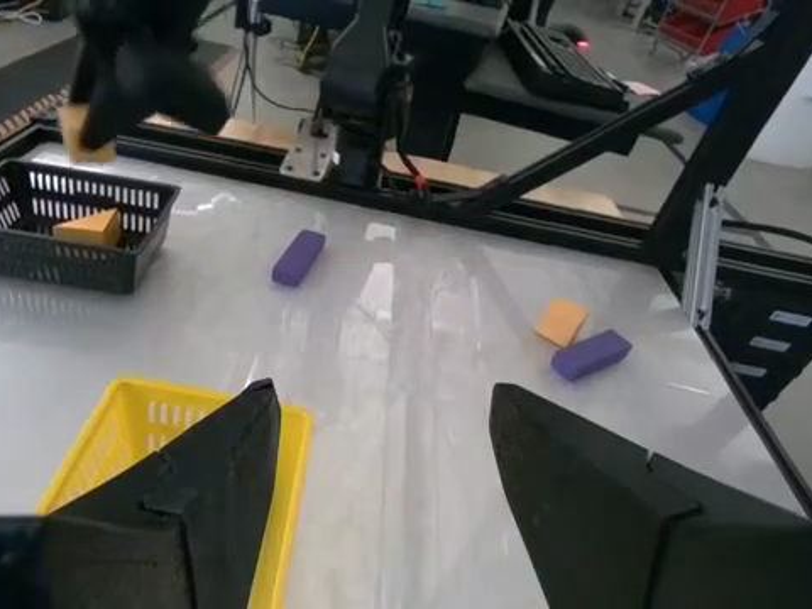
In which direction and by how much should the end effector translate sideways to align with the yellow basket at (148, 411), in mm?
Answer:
125 millimeters to the left
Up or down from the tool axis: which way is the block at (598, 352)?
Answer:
Down
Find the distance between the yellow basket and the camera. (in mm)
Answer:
Approx. 329 millimeters
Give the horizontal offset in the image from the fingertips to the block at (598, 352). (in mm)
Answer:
223 millimeters to the right
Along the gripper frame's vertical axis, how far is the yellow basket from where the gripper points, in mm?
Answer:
114 millimeters down
